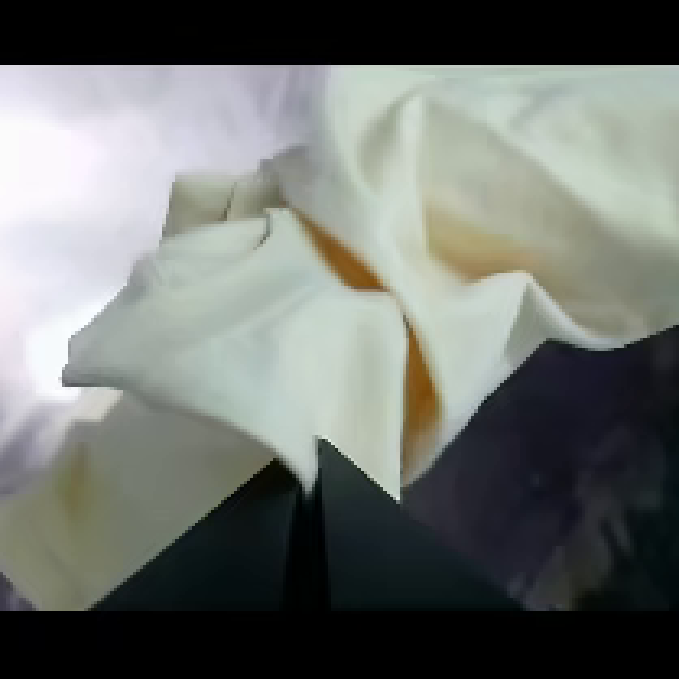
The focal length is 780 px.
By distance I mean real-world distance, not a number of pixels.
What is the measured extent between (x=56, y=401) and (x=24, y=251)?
9.5cm

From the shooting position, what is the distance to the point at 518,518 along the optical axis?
0.583 metres

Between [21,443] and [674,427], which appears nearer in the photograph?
[21,443]

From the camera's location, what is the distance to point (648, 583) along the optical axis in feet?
2.032

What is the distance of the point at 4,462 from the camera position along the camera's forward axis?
45.9 cm

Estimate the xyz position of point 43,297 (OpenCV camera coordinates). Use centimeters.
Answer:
(-18.3, -2.6, 47.7)

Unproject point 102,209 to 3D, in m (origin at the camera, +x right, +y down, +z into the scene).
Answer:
(-0.154, -0.085, 0.502)

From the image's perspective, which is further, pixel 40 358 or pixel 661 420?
pixel 661 420

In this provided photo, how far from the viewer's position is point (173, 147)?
529 mm

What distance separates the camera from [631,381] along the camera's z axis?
0.650 m

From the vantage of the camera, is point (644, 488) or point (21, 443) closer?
point (21, 443)

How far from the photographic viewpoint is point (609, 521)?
61.6cm

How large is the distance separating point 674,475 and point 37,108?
557 millimetres

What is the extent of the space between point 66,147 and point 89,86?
0.048 metres

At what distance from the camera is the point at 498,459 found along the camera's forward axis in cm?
58.6

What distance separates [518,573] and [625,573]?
9.9 cm

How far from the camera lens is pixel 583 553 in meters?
0.600

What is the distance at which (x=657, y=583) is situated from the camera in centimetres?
62.3

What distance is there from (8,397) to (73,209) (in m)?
0.126

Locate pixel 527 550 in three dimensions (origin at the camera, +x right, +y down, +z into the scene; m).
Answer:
(0.139, 0.156, 0.581)

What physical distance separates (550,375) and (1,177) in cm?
42.0
